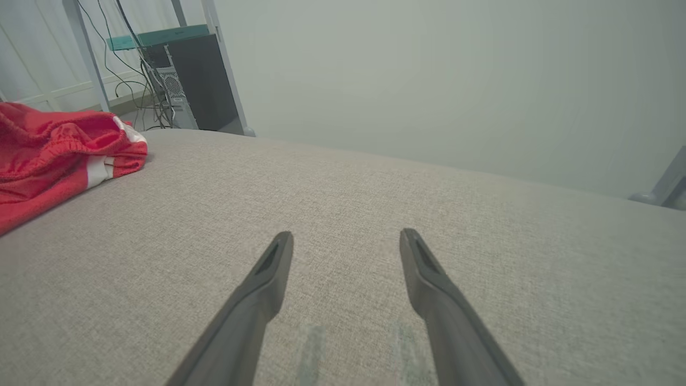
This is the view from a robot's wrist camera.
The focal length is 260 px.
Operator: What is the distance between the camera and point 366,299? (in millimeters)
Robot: 155 mm
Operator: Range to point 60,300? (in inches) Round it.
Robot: 7 in
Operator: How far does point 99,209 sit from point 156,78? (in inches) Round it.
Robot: 40 in
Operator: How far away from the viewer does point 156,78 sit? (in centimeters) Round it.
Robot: 102 cm
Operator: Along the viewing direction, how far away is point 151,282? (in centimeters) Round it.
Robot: 17 cm
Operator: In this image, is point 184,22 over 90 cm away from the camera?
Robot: Yes
